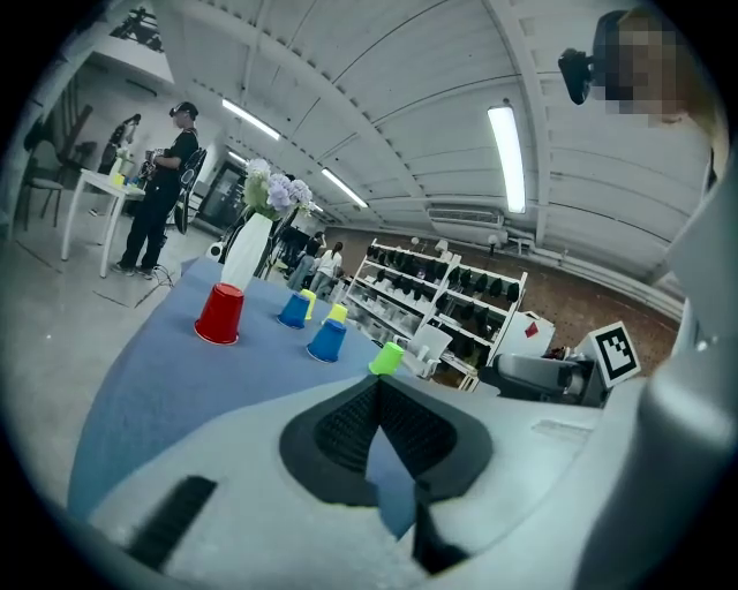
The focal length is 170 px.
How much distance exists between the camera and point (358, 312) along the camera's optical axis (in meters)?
3.567

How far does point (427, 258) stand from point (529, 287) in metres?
1.738

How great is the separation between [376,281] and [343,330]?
314.2 centimetres

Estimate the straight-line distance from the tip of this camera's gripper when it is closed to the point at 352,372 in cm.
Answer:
27.8

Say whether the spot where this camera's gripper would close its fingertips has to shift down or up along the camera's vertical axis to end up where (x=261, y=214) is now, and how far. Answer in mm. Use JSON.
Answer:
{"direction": "up", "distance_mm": 227}

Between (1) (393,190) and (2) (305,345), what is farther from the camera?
(1) (393,190)

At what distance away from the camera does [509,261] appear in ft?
8.200

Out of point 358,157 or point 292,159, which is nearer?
point 358,157

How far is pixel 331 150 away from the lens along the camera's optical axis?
8.953ft

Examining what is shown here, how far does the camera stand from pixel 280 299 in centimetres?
56.4

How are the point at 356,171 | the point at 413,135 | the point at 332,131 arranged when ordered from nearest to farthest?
the point at 413,135, the point at 332,131, the point at 356,171

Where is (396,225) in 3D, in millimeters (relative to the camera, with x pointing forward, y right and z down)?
(4582, 580, -1788)

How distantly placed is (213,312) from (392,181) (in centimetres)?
354.1

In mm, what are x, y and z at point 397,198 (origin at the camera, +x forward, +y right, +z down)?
(3344, 462, -1900)

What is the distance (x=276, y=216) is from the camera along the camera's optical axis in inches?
14.11

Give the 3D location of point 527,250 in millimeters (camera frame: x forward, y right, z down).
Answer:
(2153, 2364, -617)

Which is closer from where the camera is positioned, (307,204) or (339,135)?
(307,204)

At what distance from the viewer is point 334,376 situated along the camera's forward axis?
1.003ft

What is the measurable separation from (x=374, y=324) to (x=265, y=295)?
2.661 meters

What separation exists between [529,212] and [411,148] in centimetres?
192.5

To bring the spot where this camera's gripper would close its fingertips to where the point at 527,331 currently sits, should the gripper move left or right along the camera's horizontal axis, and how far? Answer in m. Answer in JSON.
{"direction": "right", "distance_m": 1.772}

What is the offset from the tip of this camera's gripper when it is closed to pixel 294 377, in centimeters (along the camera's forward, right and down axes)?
(13.3, -13.4, 8.4)

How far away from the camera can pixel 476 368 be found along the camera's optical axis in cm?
185.9

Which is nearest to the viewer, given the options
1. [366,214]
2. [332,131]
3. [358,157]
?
[332,131]

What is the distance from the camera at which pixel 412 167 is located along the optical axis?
2387mm

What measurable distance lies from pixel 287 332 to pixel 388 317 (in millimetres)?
2628

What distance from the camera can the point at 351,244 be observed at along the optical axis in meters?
5.288
